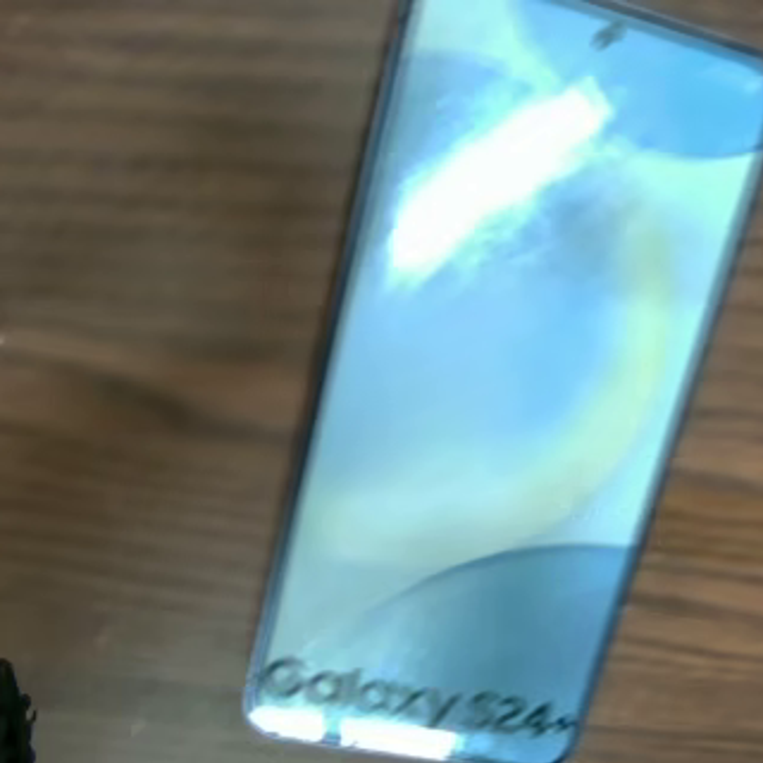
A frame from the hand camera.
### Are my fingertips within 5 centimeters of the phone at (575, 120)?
No

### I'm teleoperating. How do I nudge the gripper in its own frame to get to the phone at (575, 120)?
3.3 centimeters right, then 6.1 centimeters up, then 8.5 centimeters forward

